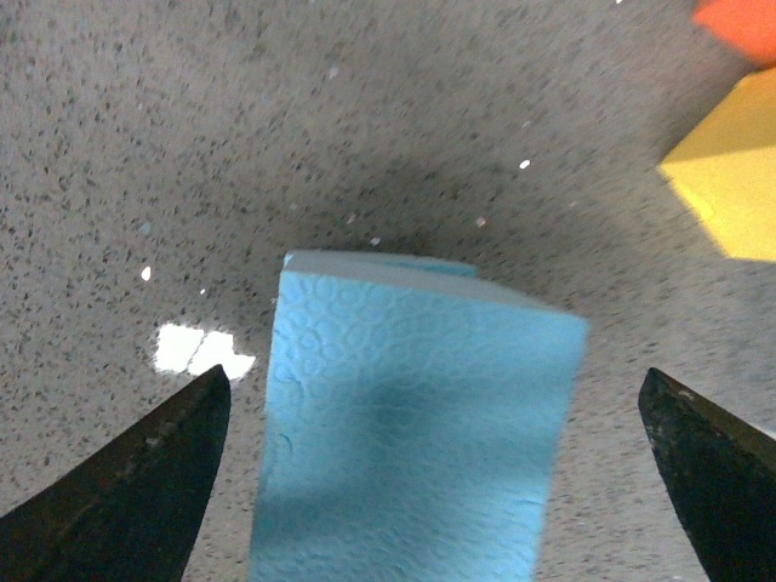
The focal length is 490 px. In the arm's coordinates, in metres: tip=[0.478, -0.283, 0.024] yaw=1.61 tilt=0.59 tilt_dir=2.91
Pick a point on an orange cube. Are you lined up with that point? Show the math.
Orange cube: pixel (745, 23)
Where the gripper would land: (436, 385)
Gap right in the picture: about 0.161 m
Gap up in the picture: about 0.146 m
Picture right, in the arm's axes = (cos(yaw), sin(yaw)) = (cos(1.61), sin(1.61)) = (-0.039, 0.999)
Picture up, in the arm's axes = (-sin(yaw), cos(yaw)) = (-0.999, -0.039)
Move = gap right * picture right + gap up * picture up = 0.161 * (-0.039, 0.999) + 0.146 * (-0.999, -0.039) = (-0.152, 0.155) m
Goal = tip + move = (0.478, -0.283) + (-0.152, 0.155) = (0.326, -0.128) m
Length of the move = sqrt((-0.152)^2 + 0.155^2) = 0.217 m
Lined up (within 0.02 m)? 0.217 >= 0.02, so no
